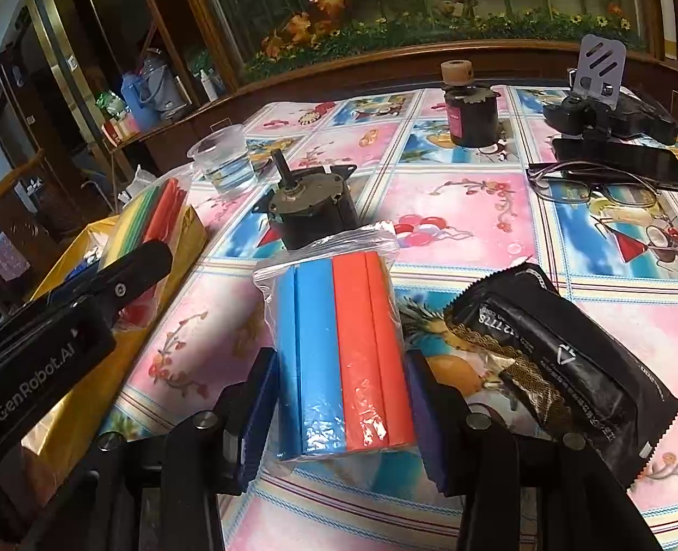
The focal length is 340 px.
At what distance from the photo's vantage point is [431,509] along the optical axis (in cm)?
12.1

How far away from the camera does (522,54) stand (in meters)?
0.853

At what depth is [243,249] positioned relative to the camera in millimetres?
313

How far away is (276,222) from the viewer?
0.224 metres

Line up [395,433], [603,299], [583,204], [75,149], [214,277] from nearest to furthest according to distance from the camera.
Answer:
1. [395,433]
2. [603,299]
3. [583,204]
4. [214,277]
5. [75,149]

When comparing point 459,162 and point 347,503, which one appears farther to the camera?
point 459,162

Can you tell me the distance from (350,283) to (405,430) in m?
0.062

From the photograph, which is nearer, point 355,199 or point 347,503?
point 347,503

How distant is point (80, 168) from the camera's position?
2.789m

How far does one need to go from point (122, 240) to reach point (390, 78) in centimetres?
125.3

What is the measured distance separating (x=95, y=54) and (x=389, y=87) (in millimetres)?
2197

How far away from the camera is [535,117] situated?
0.352m

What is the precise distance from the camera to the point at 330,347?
4.66 inches

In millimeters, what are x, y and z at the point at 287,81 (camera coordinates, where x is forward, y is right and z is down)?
(1252, -220, -833)

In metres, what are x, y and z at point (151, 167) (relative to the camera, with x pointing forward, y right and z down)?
(1.847, -1.218, -0.697)

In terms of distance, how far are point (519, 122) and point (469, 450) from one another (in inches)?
16.61

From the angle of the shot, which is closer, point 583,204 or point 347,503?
point 347,503

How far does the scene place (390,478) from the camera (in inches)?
5.43

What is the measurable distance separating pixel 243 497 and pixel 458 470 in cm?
13.7

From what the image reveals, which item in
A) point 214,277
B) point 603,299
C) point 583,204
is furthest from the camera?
point 214,277

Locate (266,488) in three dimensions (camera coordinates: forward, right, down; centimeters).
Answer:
(14.8, -3.8, 11.3)

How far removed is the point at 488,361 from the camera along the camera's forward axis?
0.161m

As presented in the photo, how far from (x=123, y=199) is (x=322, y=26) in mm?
1565
